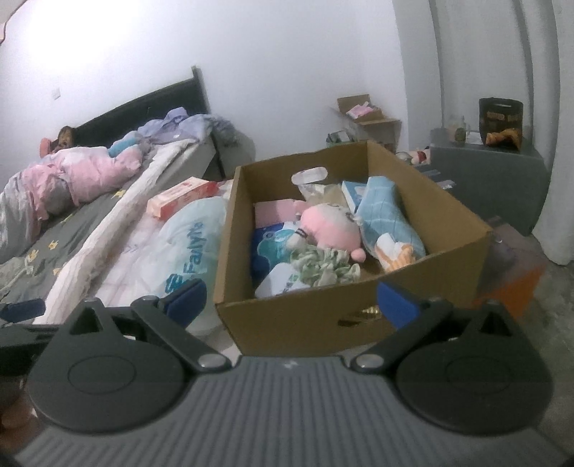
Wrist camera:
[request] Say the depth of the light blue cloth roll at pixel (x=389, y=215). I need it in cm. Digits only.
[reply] 39.8
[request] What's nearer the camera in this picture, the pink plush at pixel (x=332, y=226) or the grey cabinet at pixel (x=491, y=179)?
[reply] pink plush
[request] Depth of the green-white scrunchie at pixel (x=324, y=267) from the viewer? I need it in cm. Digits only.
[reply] 29.0
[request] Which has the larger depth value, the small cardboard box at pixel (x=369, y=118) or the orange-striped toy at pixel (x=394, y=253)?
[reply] small cardboard box
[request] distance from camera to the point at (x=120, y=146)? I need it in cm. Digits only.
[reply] 126.2
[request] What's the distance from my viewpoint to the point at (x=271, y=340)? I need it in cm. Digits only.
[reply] 25.3
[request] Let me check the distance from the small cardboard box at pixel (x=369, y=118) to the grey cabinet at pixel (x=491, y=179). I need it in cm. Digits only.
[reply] 103.2
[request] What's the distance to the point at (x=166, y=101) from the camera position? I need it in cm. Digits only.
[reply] 179.3
